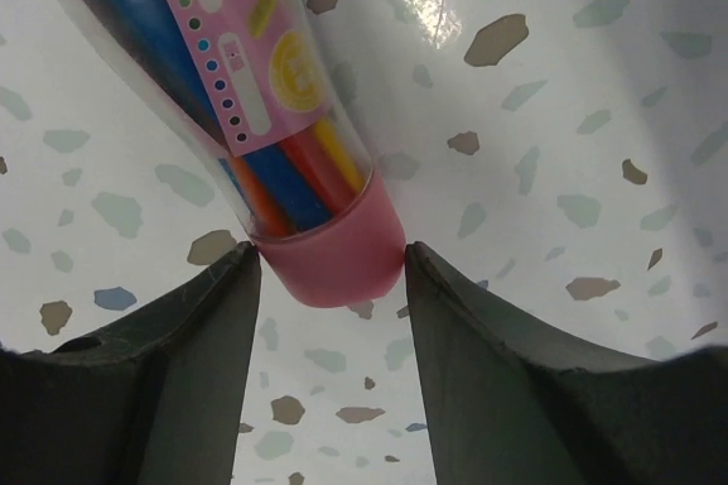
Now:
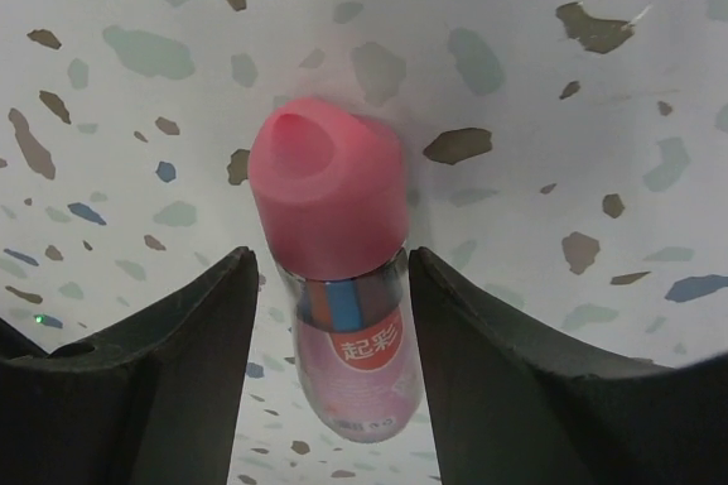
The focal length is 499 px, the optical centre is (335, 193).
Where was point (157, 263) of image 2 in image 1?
hidden
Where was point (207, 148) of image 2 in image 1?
[17, 311]
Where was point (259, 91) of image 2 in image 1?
[36, 253]
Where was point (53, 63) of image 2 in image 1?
out of view
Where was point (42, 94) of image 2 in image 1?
out of view
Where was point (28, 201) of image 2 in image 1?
out of view
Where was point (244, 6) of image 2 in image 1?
out of view
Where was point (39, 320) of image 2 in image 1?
out of view
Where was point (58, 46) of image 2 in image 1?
out of view
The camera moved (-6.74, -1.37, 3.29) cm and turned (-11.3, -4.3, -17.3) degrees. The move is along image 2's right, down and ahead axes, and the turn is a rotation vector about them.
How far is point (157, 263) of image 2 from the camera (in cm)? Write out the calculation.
Same point in image 1: hidden, so can't triangulate
Estimated depth ≈ 21.5 cm
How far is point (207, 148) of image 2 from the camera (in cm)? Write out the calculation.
Same point in image 1: (17, 311)
Lens distortion: small
Corrected for the turn = (17, 311) rotated by (11.3, 4.3, 17.3) degrees = (64, 121)
Disparity in x = 64 − 207 = -143 px
Pixels from centre = 64 − 335 = -271 px
Depth = (focal length × move right − pixels from centre × move ahead) / disparity = (499 × (-6.74) − (-271) × 3.29) / (-143) = (-3363.26 − (-891.59)) / (-143) = -2471.67 / (-143) = 17.3 cm
